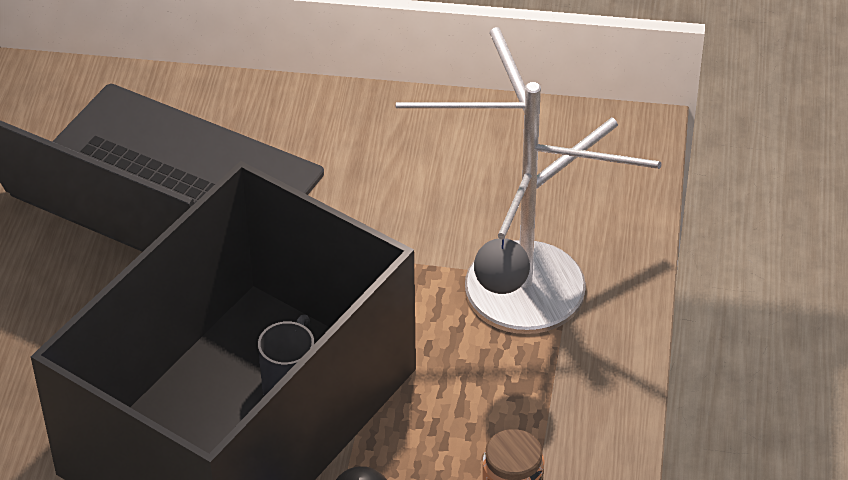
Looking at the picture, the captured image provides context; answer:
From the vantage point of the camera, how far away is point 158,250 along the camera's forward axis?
2564mm

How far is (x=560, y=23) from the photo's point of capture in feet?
9.693

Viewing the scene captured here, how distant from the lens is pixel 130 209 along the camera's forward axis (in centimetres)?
272.9

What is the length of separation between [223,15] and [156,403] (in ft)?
2.052

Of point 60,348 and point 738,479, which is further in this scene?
point 738,479

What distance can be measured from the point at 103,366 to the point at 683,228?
61.82 inches

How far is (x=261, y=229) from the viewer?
270.7 cm

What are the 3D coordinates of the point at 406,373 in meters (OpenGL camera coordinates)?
(-0.022, -0.165, -2.691)

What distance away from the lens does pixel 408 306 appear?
2608 millimetres

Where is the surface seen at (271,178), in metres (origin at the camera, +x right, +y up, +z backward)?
(-0.185, 0.075, -2.632)

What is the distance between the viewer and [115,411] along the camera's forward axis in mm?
2400

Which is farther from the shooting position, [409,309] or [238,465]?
[409,309]

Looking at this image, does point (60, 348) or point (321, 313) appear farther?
point (321, 313)

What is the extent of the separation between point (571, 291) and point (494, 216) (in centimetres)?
17.6

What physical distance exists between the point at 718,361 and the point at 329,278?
117.5 centimetres

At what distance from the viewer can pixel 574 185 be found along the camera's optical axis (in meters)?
2.929

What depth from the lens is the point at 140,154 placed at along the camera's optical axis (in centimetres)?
295.8
